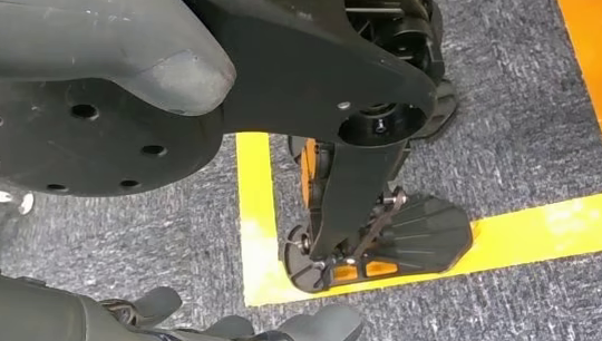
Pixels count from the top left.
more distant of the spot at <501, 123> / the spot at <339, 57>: spot at <501, 123>
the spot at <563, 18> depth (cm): 75.5
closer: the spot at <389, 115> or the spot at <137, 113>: spot at <137, 113>
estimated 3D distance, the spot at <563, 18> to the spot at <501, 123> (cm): 17.4
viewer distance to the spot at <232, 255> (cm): 86.3
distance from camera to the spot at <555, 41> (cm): 74.6
